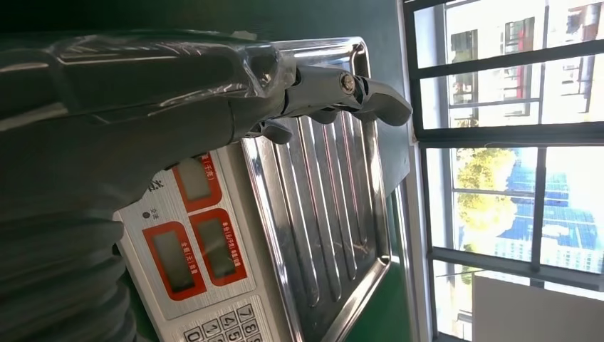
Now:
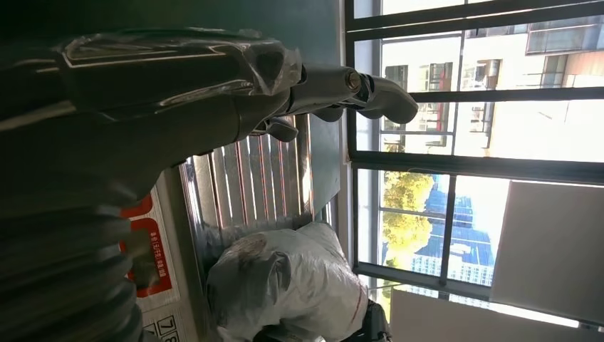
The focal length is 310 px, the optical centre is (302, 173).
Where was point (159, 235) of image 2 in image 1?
[231, 225]
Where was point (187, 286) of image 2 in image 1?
[262, 275]
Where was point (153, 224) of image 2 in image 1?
[224, 214]
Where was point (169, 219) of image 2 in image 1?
[239, 209]
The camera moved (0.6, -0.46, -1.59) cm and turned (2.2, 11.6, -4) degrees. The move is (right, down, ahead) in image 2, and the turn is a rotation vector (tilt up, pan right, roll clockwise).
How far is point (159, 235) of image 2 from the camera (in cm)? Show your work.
In image 1: (231, 225)
Lens distortion: small
Corrected for the turn = (231, 225) rotated by (-2.2, -11.6, 4) degrees = (156, 234)
Parallax in x = 156 − 159 = -3 px, too small to triangulate
Depth by eye ≈ 24.0 cm
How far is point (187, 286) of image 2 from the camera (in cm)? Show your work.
In image 1: (262, 275)
Lens distortion: small
Corrected for the turn = (262, 275) rotated by (-2.2, -11.6, 4) degrees = (186, 289)
Parallax in y = 289 − 286 = 3 px, too small to triangulate
Depth by eye ≈ 26.1 cm
